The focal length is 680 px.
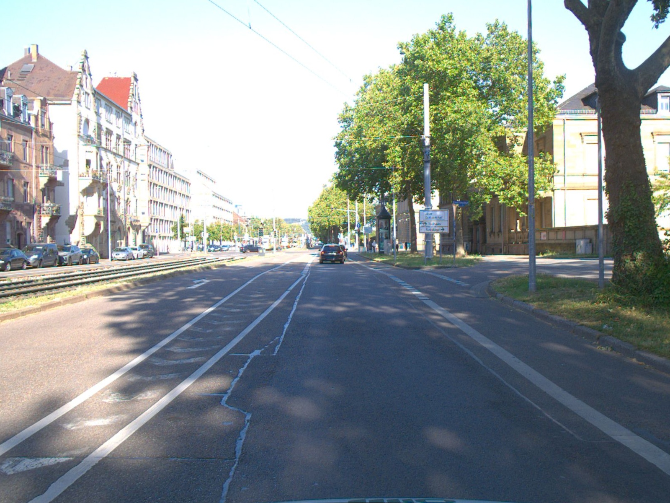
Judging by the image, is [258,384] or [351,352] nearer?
[258,384]

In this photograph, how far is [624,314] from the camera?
1197 centimetres

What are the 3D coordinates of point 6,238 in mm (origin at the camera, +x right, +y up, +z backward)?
(-26694, 1026, -56390)

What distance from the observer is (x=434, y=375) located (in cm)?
803

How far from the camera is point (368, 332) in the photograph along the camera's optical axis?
37.9 ft

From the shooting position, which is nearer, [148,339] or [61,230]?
[148,339]

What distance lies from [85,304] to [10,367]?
8.59 meters

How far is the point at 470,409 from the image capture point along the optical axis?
21.2ft

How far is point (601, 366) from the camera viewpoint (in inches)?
351

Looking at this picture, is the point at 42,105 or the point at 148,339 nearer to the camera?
the point at 148,339

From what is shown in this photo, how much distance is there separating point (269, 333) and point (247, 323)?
1308mm

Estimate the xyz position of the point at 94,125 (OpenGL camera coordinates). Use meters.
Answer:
(-27.10, 13.45, -77.41)

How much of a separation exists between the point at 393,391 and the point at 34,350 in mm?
5354

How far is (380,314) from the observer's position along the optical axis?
14353mm

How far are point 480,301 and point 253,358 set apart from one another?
9083 mm

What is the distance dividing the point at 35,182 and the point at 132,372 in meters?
59.6

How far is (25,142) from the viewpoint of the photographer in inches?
2387

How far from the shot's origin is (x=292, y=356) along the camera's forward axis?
30.5 feet

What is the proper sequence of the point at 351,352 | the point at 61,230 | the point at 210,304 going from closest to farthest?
the point at 351,352 → the point at 210,304 → the point at 61,230

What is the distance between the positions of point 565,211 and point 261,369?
143ft

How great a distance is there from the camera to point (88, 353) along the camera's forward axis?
9.46 meters

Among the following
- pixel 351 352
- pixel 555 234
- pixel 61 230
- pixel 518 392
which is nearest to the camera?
pixel 518 392

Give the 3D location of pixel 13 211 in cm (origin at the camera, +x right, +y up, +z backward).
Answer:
(-2678, 320, -5764)
